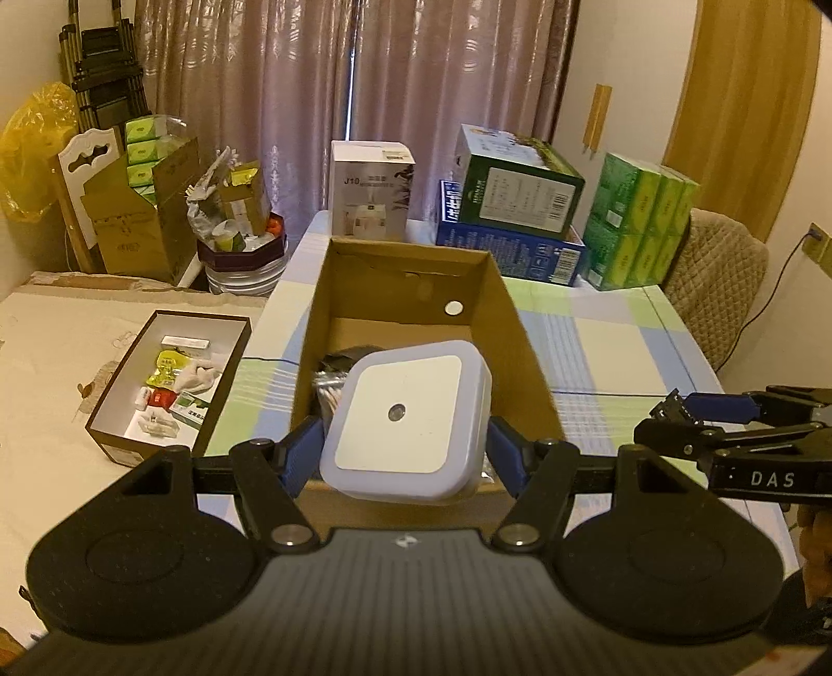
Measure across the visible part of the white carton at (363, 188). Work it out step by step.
True size: about 13.9 cm
Edges: (328, 185), (411, 194)
Apparent size = sqrt((411 - 328)^2 + (194 - 185)^2) = 83 px
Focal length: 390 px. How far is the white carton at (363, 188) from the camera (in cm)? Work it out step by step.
Distance = focal length * true size / apparent size = 390 * 13.9 / 83 = 65.3 cm
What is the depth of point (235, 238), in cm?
106.3
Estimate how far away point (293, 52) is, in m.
1.220
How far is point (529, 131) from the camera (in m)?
1.366
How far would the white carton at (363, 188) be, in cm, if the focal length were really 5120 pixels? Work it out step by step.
Distance = focal length * true size / apparent size = 5120 * 13.9 / 83 = 857.4 cm
